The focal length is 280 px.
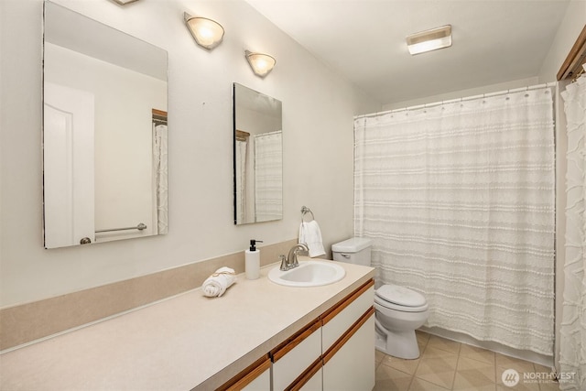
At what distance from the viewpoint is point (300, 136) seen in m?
2.10

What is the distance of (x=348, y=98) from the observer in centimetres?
277

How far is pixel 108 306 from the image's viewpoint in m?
1.03

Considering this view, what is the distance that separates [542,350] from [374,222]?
1.51 m

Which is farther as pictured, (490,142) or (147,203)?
(490,142)

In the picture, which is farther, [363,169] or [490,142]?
[363,169]

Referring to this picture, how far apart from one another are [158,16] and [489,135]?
2.36m

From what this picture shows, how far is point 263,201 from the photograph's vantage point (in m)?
1.74

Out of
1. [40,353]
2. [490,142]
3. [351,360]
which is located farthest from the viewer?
[490,142]

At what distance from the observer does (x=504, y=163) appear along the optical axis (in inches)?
84.0

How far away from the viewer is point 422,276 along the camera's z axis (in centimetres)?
249

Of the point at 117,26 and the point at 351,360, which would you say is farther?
the point at 351,360

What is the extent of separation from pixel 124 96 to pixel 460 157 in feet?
7.83

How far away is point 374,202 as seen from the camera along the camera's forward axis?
8.98 ft

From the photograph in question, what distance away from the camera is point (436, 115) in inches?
94.6

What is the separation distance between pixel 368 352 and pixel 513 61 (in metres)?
2.66

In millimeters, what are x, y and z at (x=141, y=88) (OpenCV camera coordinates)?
(-621, -439, 1143)

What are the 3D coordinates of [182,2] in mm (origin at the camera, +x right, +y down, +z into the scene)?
(-513, -898, 1295)

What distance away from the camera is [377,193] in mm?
2719

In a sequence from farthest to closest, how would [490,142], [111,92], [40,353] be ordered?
[490,142] > [111,92] > [40,353]

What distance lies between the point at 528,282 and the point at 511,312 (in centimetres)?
28

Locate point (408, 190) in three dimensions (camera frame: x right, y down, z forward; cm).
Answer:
(106, -4, 255)

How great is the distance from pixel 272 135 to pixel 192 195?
0.70 meters
